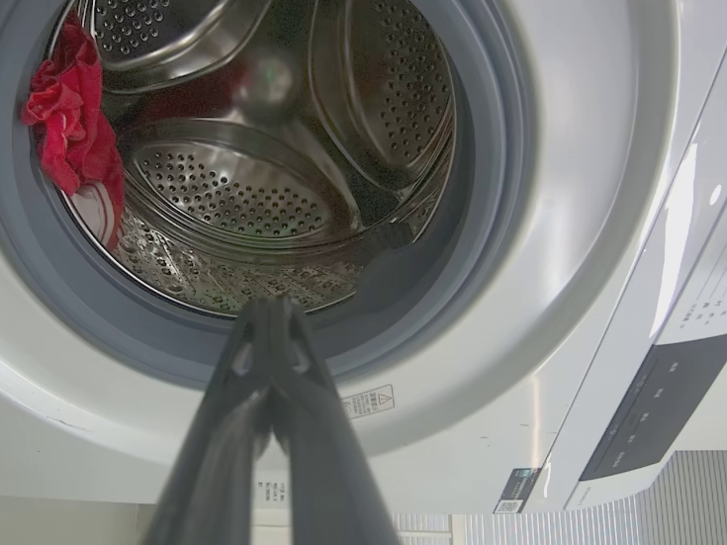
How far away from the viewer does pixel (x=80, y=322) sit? 33.3 centimetres
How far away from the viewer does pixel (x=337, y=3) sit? 58.6 centimetres
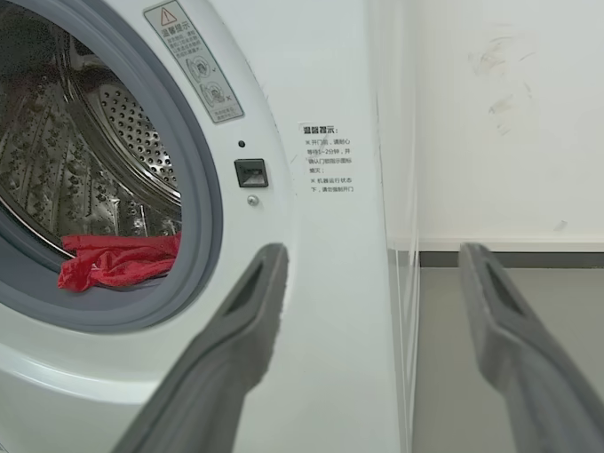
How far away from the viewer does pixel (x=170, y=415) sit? 7.0 centimetres
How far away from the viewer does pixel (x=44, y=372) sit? 52.2 centimetres
